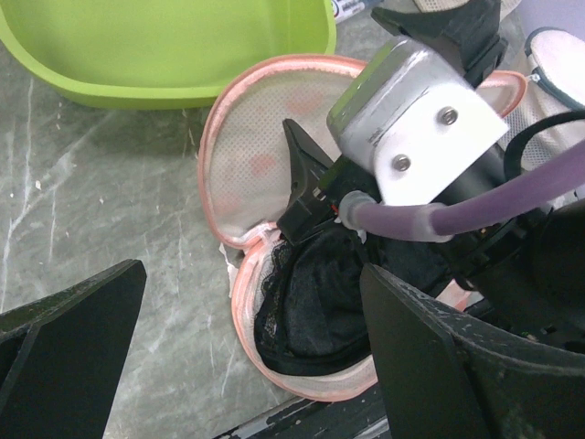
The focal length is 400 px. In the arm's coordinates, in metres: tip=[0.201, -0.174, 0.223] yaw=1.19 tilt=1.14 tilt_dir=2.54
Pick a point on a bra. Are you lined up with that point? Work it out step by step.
Bra: pixel (320, 311)
Spot straight below the gripper: (153, 287)
Gap right in the image ≈ 0.152 m
Gap up in the image ≈ -0.018 m
Image right, in the arm's axes = (cos(yaw), sin(yaw)) = (cos(1.19), sin(1.19)) = (0.372, 0.928)
Image up, in the arm's axes = (-sin(yaw), cos(yaw)) = (-0.928, 0.372)
Move = gap right × image right + gap up × image up = 0.152 × (0.372, 0.928) + (-0.018) × (-0.928, 0.372) = (0.073, 0.134) m
Goal = tip + move = (0.201, -0.174) + (0.073, 0.134) = (0.274, -0.040) m
Distance to move = √(0.073² + 0.134²) = 0.153 m
Lined up (within 0.02 m)? 0.153 ≥ 0.02, so no
